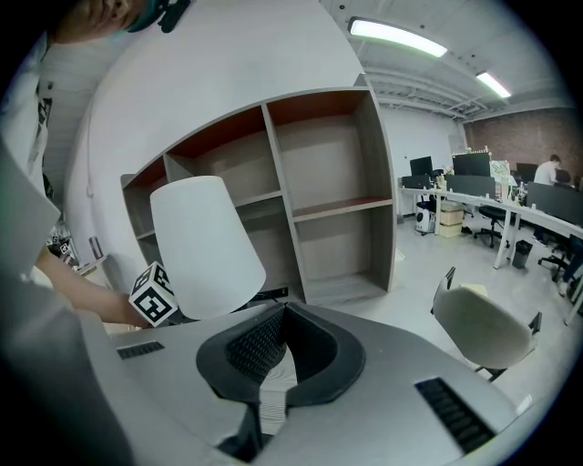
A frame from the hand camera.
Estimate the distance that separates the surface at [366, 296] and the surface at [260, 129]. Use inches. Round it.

25 inches

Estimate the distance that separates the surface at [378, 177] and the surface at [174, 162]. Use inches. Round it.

24 inches

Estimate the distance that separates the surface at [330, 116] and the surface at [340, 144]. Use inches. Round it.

4 inches

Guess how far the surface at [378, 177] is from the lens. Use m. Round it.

0.33 metres

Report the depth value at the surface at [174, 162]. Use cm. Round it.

33 centimetres

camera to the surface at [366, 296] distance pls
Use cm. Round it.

39 centimetres

